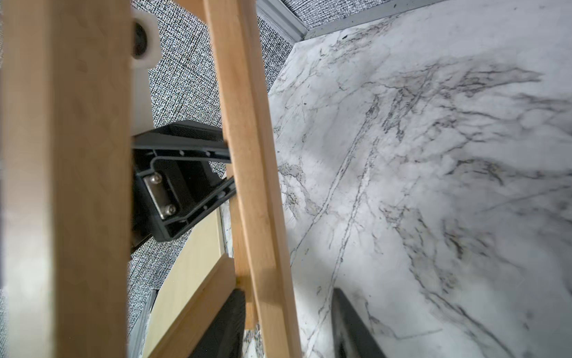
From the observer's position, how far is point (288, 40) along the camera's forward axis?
0.478m

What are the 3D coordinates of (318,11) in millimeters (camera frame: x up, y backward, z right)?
(270, -391, 57)

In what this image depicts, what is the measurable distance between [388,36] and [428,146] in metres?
0.148

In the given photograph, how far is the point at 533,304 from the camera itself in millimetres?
90

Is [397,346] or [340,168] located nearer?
[397,346]

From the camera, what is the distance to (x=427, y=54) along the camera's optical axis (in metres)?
0.184

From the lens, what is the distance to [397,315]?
127mm

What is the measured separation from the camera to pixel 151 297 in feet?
2.182

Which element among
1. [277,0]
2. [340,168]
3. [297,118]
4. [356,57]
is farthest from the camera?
[277,0]

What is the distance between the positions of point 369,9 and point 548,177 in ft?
0.930

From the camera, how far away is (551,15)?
120mm

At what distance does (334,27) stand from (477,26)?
0.260 meters

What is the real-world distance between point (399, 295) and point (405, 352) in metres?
0.024

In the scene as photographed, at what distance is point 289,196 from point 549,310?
210 mm

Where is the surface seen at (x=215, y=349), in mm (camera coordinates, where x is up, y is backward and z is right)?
(-45, -67, -20)

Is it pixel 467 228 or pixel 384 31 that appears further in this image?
pixel 384 31

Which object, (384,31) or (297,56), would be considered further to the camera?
(297,56)

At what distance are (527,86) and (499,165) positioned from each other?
0.137 feet

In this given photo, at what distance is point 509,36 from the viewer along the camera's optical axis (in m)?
0.134

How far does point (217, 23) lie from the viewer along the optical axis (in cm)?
7.4

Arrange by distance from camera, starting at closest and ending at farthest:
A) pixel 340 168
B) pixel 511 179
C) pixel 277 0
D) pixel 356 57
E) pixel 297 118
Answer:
1. pixel 511 179
2. pixel 340 168
3. pixel 356 57
4. pixel 297 118
5. pixel 277 0

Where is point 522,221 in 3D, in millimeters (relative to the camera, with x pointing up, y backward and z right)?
(-17, -100, 102)

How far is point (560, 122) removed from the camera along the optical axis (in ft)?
0.333
